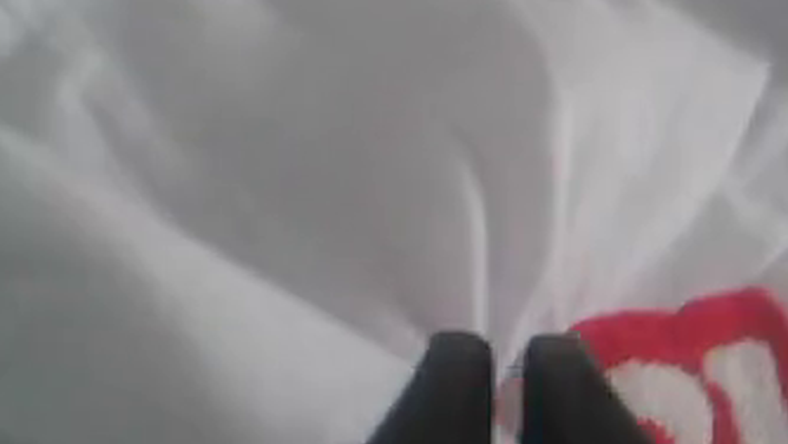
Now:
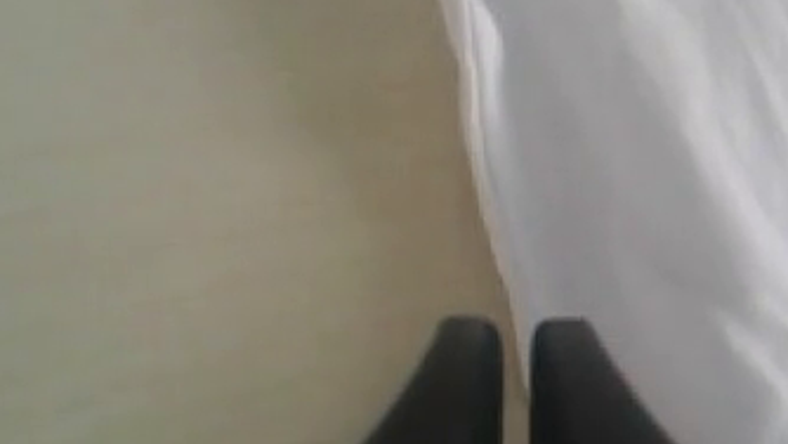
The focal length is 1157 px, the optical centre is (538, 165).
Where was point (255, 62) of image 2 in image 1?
out of view
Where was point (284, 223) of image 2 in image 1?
out of view
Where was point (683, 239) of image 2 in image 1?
out of view
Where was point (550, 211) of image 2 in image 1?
out of view
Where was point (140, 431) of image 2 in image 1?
out of view
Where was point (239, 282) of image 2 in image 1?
out of view
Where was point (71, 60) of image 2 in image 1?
out of view
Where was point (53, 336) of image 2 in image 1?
out of view
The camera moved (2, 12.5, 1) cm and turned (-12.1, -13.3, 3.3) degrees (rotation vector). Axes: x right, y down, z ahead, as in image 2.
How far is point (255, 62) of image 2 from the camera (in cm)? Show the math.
In image 1: out of view, so can't triangulate
Depth by eye ≈ 18.2 cm
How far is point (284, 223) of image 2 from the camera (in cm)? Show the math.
In image 1: out of view, so can't triangulate
Depth by eye ≈ 18.0 cm
